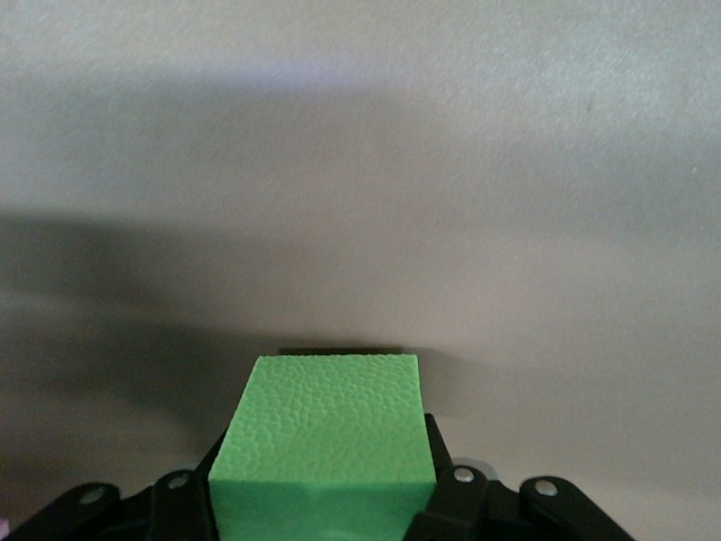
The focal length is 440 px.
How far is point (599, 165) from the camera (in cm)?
14.1
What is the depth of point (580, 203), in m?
0.15
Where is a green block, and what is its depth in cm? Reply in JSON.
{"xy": [323, 459], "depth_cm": 11.8}
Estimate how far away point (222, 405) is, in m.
0.19
